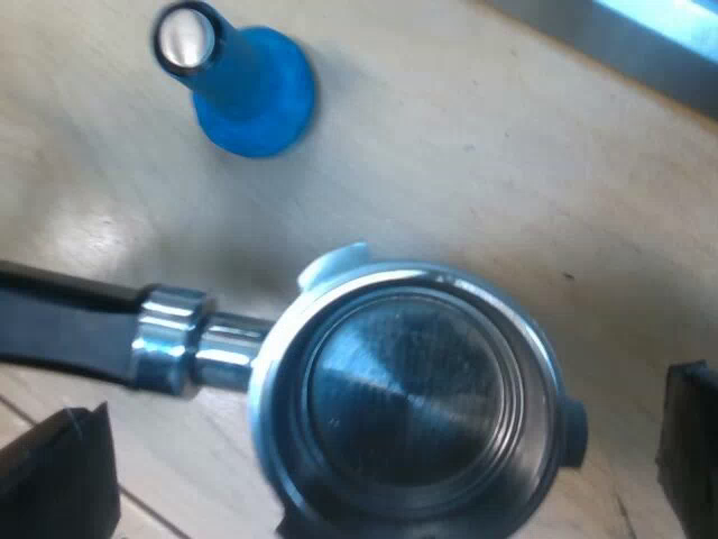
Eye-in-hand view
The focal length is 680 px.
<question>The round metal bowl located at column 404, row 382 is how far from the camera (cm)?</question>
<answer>About 14.4 cm</answer>
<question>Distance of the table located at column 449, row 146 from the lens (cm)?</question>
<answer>About 27.2 cm</answer>
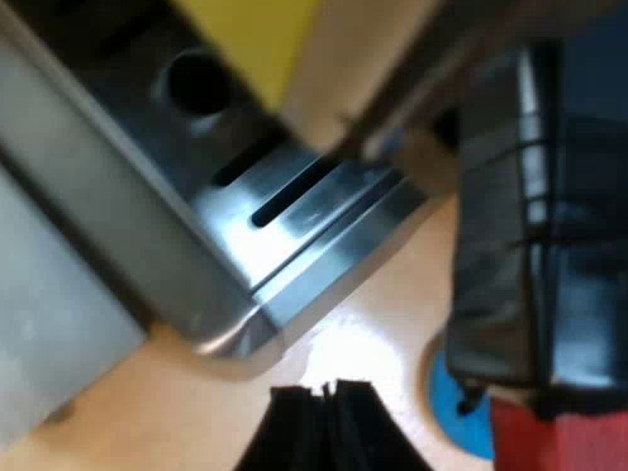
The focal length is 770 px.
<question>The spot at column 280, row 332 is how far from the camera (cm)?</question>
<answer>About 21.8 cm</answer>
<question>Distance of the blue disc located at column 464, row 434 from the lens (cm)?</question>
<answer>About 27.1 cm</answer>
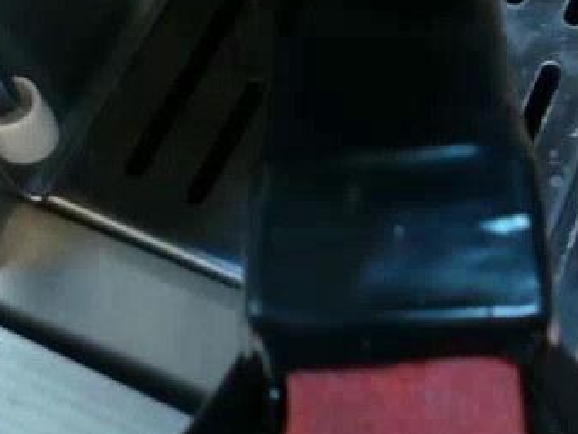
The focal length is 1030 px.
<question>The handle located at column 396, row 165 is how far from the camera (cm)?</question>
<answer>About 8.6 cm</answer>
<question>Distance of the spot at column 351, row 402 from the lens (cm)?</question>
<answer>About 8.1 cm</answer>
